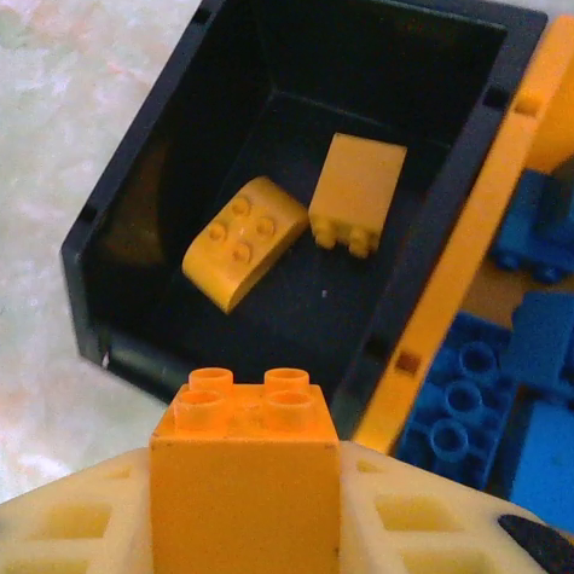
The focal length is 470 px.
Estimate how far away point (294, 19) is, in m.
0.196
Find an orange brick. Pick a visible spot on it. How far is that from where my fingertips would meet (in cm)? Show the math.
Where the fingertips would meet: pixel (243, 469), depth ~ 9.3 cm
Orange brick: pixel (245, 470), depth ~ 7.2 cm
Ahead = object depth - fingertip depth = 7.2 - 9.3 = -2.1 cm
Right of the fingertips ~ 0.0 cm
Down from the fingertips ~ -0.8 cm
Straight-line distance = sqrt(ahead**2 + right**2 + down**2) = sqrt((-2.1)**2 + 0.0**2 + (-0.8)**2) = 2.2 cm
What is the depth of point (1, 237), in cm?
27.8
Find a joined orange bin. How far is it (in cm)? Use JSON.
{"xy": [461, 254], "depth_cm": 14.0}
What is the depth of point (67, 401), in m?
0.244
